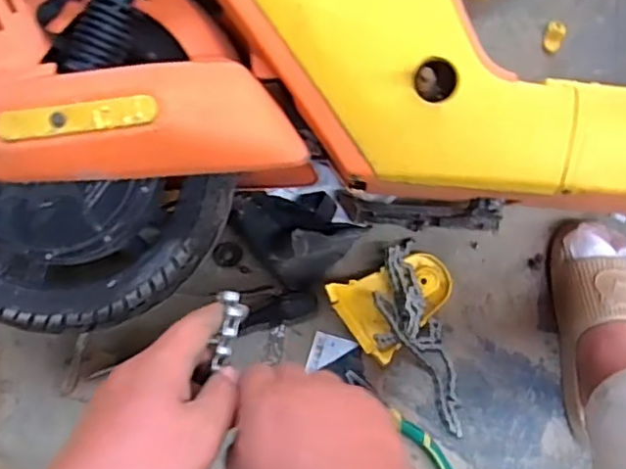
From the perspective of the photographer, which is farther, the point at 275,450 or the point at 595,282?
the point at 595,282

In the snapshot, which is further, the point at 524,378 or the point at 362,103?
the point at 524,378

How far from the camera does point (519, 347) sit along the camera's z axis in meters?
0.752

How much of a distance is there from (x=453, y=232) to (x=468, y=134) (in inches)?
9.46

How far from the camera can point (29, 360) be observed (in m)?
0.797

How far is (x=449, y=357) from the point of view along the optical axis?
0.751 m

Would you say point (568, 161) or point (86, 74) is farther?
point (86, 74)

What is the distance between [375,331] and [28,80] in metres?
0.460

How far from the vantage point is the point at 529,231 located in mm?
774

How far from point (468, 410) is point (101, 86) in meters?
0.550

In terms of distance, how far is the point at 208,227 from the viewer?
68.1 centimetres

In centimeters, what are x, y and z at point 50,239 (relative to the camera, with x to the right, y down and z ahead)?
(-28.9, 0.7, 69.7)

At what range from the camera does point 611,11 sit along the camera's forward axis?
861 millimetres

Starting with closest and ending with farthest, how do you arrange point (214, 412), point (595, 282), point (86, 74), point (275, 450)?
point (275, 450), point (214, 412), point (86, 74), point (595, 282)

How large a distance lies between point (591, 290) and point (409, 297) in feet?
0.718

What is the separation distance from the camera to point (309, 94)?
58.2 centimetres

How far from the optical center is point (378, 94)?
56.5 centimetres

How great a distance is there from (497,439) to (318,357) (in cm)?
24.6

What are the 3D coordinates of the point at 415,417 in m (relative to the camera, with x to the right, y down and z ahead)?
(0.129, 0.228, 0.732)

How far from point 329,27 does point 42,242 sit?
395 millimetres

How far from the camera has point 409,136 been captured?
22.56 inches

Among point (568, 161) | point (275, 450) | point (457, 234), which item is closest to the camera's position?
point (275, 450)

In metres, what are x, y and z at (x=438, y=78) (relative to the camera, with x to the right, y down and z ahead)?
(0.115, -0.141, 0.554)
